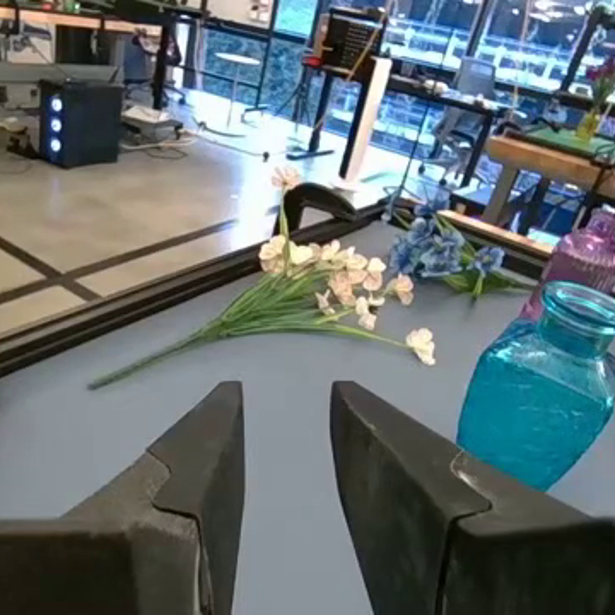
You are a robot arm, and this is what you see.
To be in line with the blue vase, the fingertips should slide 0.149 m to the right.
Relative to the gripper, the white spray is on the right.
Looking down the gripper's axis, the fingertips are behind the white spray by 0.402 m.
